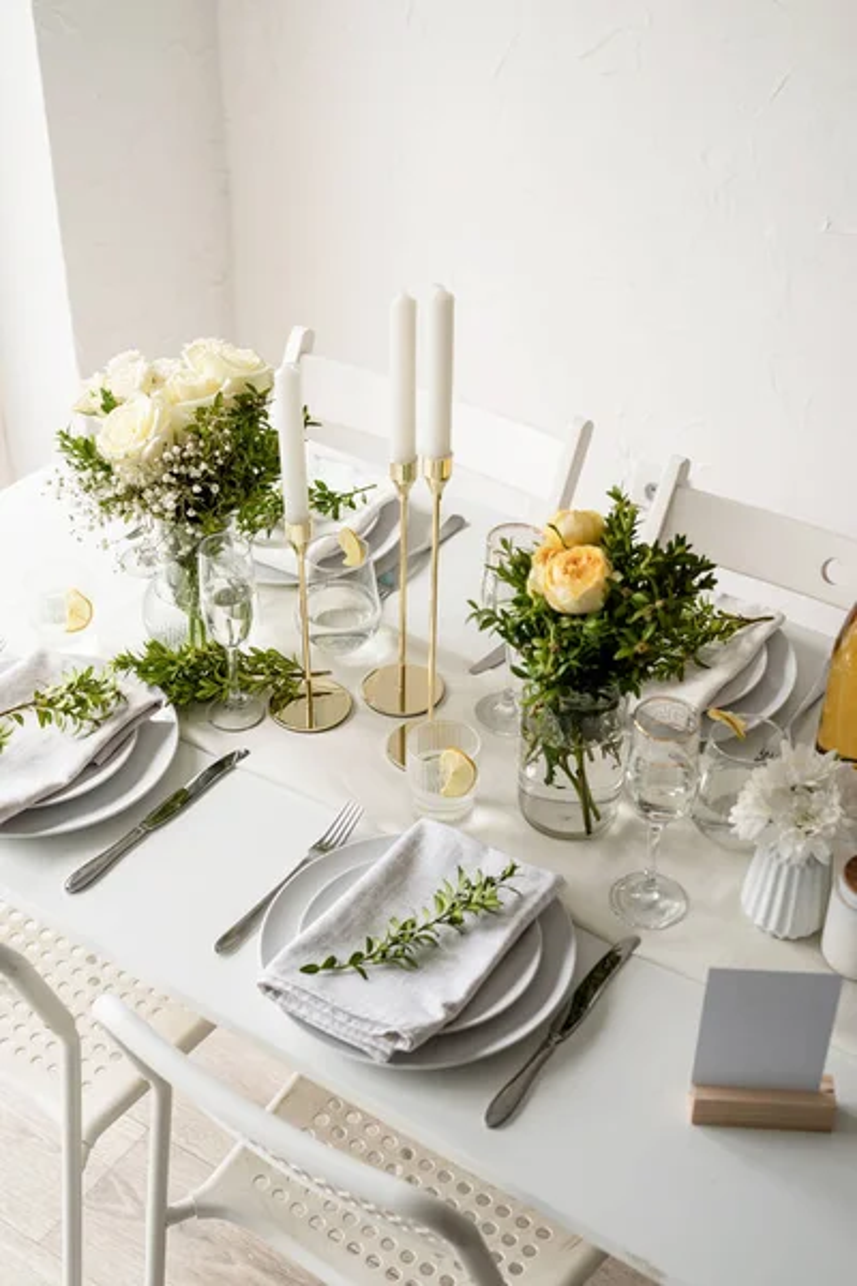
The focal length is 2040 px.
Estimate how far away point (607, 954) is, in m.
1.739
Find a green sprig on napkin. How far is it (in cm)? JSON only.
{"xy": [425, 924], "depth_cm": 172.7}
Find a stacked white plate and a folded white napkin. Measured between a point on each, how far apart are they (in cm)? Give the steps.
Stacked white plate: at (489, 1006), depth ≈ 167.1 cm
Folded white napkin: at (440, 969), depth ≈ 169.3 cm
Offset in the image plane ≈ 4.8 cm
Depth offset = 169.3 − 167.1 = 2.2 cm
Total distance = √(offset in the image plane² + depth offset²) = √(4.8² + 2.2²) = 5.3 cm
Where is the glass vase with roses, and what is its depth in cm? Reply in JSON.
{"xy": [596, 652], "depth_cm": 171.5}
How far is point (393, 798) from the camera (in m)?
1.916
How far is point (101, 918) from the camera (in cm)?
177.5
